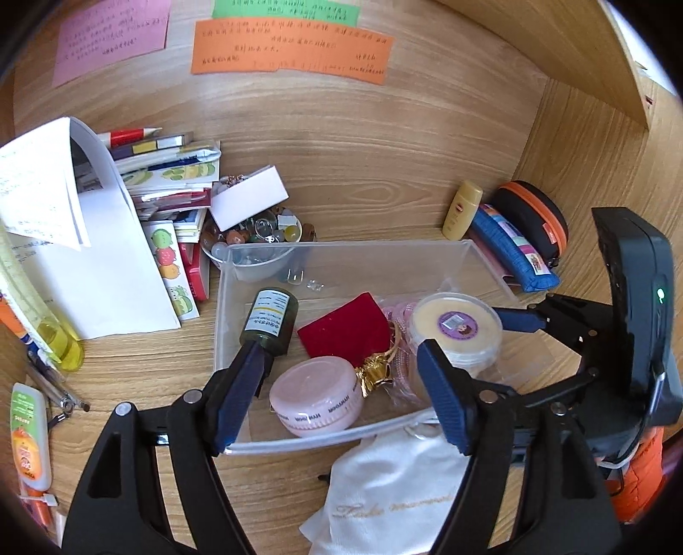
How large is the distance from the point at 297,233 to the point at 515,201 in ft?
1.15

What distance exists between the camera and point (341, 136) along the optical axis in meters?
0.28

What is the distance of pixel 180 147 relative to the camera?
17.7 centimetres

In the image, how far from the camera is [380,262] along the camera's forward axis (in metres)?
0.26

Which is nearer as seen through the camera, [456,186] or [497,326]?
[497,326]

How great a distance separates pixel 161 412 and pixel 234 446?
0.06m

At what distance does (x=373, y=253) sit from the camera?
0.25 meters

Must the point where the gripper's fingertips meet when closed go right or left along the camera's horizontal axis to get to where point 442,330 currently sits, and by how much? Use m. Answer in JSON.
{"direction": "right", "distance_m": 0.067}

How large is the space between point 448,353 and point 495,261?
288 millimetres

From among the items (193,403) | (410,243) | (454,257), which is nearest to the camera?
(193,403)

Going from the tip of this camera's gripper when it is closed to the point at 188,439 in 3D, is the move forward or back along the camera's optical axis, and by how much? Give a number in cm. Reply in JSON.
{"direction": "back", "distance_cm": 8.1}

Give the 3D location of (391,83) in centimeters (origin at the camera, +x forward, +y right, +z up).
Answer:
(24.2, 5.8, 22.5)

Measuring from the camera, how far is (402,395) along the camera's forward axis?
7.60 inches

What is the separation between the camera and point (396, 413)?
0.20 m

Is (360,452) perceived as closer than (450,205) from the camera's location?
Yes

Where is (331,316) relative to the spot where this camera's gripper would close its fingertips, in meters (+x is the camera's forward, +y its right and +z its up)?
(0.112, -0.009, -0.004)

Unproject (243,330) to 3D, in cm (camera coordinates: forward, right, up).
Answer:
(19.5, -7.7, -4.3)

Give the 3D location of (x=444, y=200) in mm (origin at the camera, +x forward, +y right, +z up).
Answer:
(405, 173, 125)

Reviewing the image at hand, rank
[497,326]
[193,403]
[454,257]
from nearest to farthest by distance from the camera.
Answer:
[193,403]
[497,326]
[454,257]

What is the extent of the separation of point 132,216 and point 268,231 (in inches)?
5.30

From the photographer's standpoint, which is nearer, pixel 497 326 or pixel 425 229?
pixel 497 326

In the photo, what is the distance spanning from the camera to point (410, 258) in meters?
0.26

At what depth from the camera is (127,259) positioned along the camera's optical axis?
0.15 meters

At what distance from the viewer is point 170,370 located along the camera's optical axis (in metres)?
0.19

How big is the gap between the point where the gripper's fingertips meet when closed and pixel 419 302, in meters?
0.08

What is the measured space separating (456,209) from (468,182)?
4.9cm

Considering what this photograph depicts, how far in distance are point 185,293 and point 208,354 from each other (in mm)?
60
